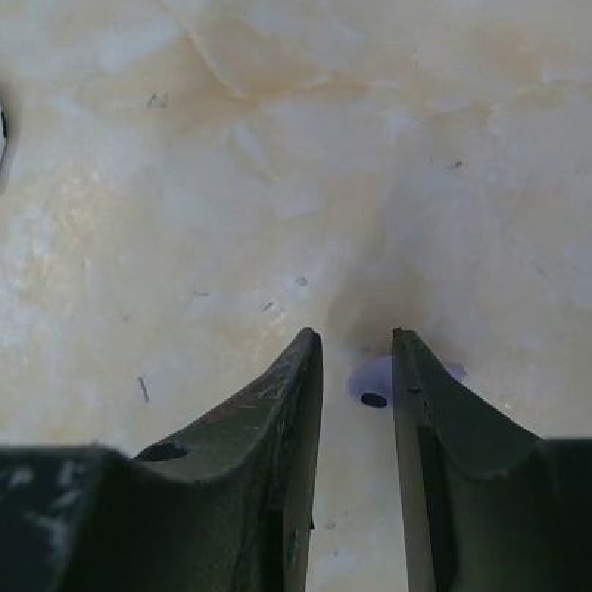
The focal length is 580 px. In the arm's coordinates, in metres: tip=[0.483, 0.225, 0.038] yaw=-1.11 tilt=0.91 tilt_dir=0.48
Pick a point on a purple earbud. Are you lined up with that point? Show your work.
Purple earbud: at (370, 382)
Where the gripper would land if it went straight down: (362, 333)
Error right in the picture ~ 0.002 m
Error up in the picture ~ -0.013 m
Picture right, in the arm's axes = (cos(yaw), sin(yaw)) = (cos(-1.11), sin(-1.11)) = (0.445, -0.896)
Picture up, in the arm's axes = (-sin(yaw), cos(yaw)) = (0.896, 0.445)
Move = error right * picture right + error up * picture up = 0.002 * (0.445, -0.896) + (-0.013) * (0.896, 0.445) = (-0.011, -0.008) m
Goal = tip + move = (0.483, 0.225) + (-0.011, -0.008) = (0.472, 0.217) m
Distance to move = sqrt((-0.011)**2 + (-0.008)**2) = 0.014 m
Lined up (within 0.02 m)? 0.014 < 0.02, so yes
